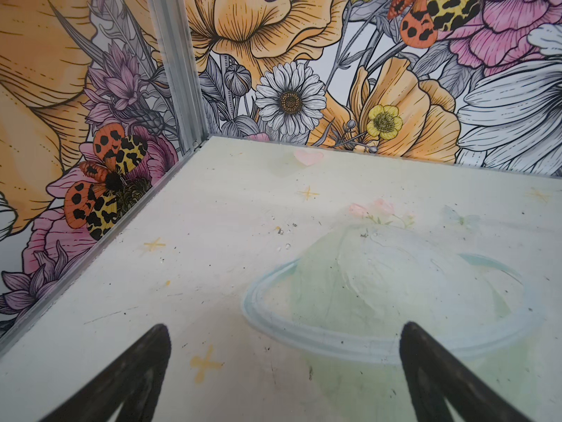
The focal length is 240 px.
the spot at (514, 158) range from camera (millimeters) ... 393
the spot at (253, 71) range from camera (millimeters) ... 409
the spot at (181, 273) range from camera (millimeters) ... 238
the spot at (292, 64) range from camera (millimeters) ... 387
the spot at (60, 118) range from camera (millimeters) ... 257
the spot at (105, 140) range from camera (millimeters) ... 312
